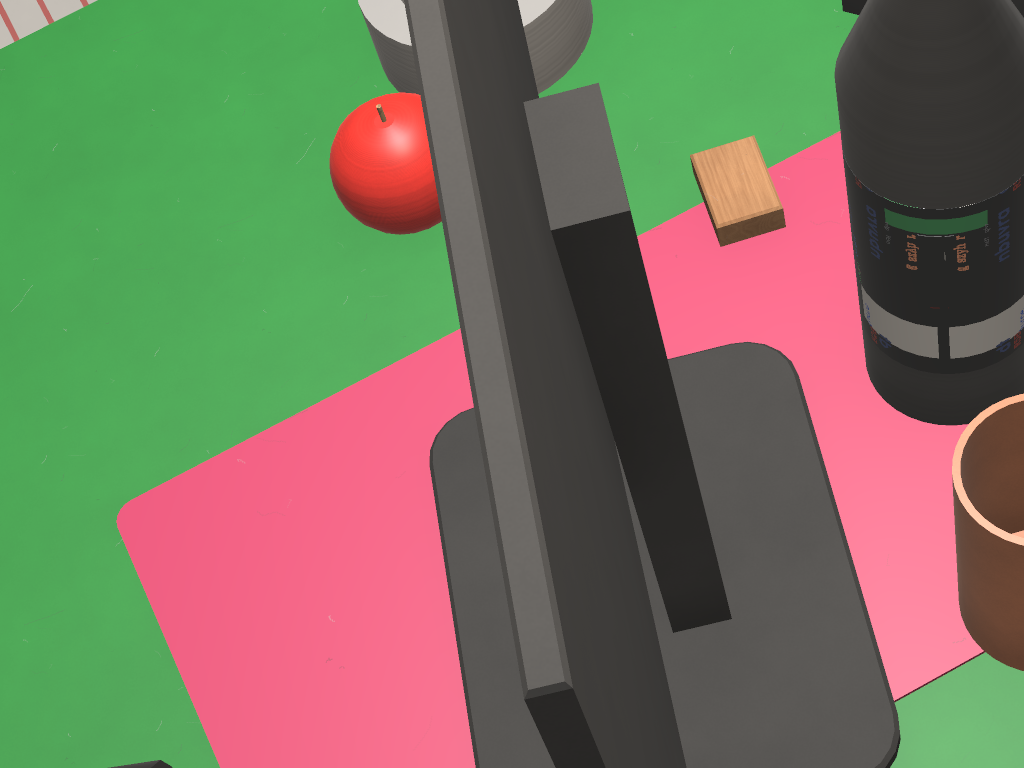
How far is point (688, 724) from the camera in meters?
0.812

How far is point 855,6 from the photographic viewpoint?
1017 millimetres

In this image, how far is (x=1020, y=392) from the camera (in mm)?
873

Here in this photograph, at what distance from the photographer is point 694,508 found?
0.761 m

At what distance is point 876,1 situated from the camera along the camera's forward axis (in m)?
0.717

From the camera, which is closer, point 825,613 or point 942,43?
point 942,43

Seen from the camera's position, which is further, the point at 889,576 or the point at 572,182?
the point at 889,576

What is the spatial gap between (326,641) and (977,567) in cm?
28.5

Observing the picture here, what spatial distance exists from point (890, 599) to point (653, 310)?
0.237 m

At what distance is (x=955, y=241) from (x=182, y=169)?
1.482ft

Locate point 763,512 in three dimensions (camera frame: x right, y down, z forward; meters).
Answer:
(0.107, 0.055, 0.860)

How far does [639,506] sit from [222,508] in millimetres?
253

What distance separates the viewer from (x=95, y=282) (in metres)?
1.028

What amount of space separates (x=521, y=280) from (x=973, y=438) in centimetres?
36.2

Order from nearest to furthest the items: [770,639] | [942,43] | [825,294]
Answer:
[942,43]
[770,639]
[825,294]

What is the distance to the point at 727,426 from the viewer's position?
2.913 feet

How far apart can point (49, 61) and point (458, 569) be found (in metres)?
0.433

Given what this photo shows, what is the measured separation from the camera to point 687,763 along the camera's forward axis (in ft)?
2.634

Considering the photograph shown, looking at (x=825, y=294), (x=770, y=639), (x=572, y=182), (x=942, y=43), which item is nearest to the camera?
(x=572, y=182)

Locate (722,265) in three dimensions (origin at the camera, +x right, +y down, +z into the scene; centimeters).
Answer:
(9.9, -5.6, 95.0)

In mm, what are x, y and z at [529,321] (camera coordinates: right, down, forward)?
(4, -13, 436)

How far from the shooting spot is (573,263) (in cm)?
63.3

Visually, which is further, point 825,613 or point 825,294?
point 825,294
